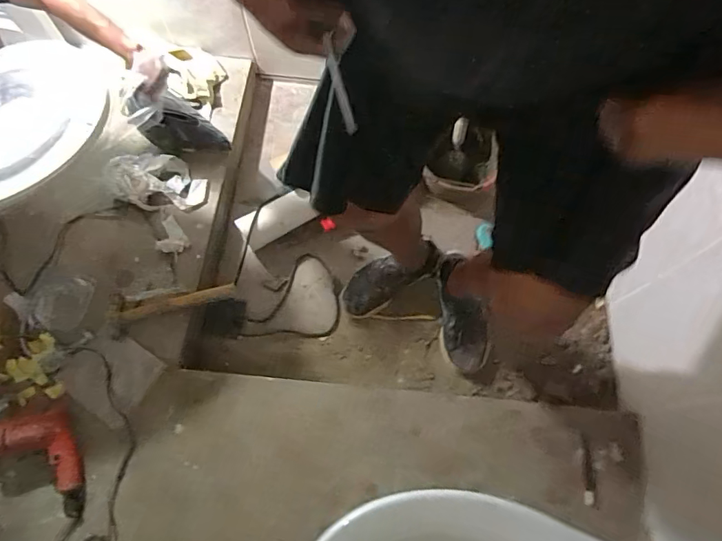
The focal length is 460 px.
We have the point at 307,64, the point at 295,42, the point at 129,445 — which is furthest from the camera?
the point at 307,64

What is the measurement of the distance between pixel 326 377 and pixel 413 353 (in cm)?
21.7

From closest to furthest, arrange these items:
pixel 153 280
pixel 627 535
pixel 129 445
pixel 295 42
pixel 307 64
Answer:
1. pixel 295 42
2. pixel 627 535
3. pixel 129 445
4. pixel 153 280
5. pixel 307 64

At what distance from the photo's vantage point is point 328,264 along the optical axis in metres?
1.214

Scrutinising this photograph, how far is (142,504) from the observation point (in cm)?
92.8

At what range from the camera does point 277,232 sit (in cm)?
119.9

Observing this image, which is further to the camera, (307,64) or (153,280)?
(307,64)

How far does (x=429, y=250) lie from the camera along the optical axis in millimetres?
1146

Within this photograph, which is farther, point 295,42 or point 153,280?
point 153,280

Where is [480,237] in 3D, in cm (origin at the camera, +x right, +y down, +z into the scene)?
(31.5, -8.7, 122.4)

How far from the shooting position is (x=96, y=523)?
913 mm

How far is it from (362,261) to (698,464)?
2.547 feet

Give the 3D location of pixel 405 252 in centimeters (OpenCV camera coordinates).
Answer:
(10.9, -4.4, 114.7)

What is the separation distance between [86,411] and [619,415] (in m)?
1.155

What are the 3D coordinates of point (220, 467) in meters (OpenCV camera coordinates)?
(-0.300, 0.421, 0.970)

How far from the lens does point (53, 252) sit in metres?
1.134

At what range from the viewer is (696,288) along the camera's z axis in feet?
2.740

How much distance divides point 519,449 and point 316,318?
55.2cm

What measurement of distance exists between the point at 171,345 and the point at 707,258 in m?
1.086

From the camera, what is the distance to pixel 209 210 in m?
1.199

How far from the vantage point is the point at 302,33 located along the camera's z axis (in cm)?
45.7

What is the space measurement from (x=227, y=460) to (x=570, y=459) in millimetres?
717

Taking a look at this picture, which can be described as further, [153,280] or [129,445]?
[153,280]
